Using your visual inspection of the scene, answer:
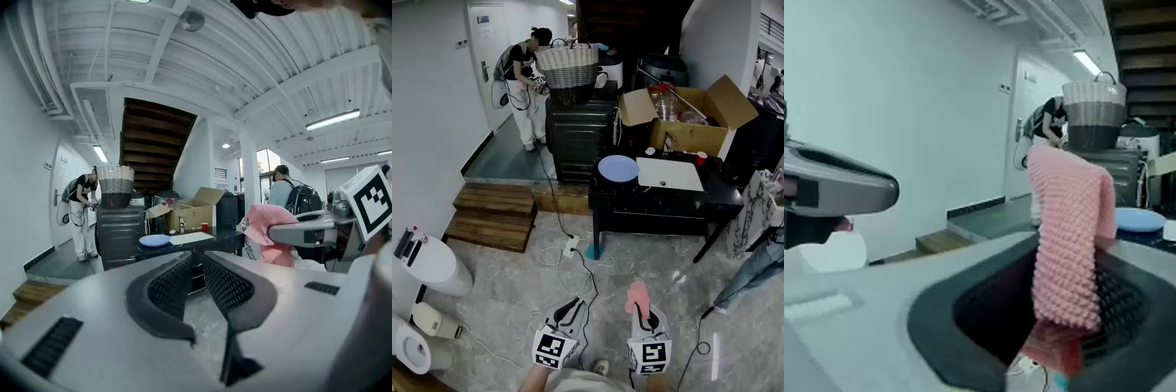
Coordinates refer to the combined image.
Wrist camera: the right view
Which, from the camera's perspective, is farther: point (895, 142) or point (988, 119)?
point (988, 119)

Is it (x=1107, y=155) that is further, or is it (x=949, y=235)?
(x=949, y=235)

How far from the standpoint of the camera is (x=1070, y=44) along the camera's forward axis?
2.46m

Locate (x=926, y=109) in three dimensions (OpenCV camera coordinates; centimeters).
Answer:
(-51.8, -75.6, 206.8)

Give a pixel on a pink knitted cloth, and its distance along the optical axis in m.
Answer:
[1068,238], 0.085 m

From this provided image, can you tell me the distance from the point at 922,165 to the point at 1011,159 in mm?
1267

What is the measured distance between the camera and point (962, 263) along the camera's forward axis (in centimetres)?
8.5

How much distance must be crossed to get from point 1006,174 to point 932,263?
295.9cm

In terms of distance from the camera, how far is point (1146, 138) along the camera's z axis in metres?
1.58

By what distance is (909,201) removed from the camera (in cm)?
221.1

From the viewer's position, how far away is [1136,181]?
43.04 inches

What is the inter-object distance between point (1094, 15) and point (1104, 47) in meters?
0.92

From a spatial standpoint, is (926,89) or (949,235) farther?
(949,235)

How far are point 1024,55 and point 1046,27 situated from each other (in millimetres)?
507

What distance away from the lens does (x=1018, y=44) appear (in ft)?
8.41

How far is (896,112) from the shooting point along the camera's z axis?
189.8cm

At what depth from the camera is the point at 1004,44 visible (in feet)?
7.96

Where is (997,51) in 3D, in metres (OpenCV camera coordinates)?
(0.114, -1.696, 2.390)
